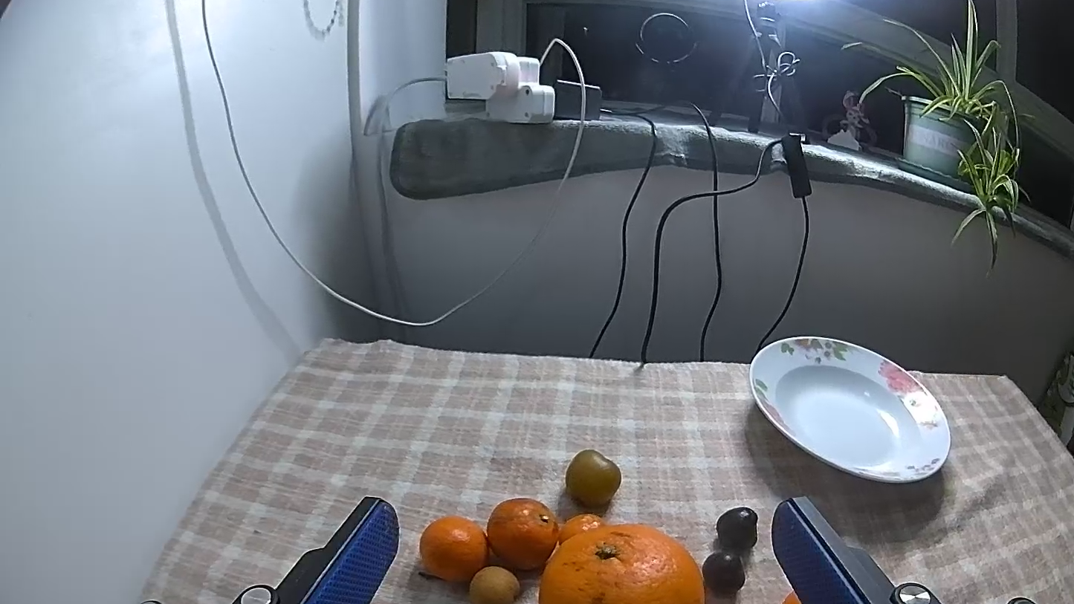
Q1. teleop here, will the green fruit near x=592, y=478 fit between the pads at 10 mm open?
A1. no

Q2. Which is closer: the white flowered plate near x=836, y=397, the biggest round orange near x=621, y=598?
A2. the biggest round orange

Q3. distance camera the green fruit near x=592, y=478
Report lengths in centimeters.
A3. 26.0 cm

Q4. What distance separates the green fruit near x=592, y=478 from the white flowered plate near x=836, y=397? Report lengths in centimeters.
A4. 23.5 cm

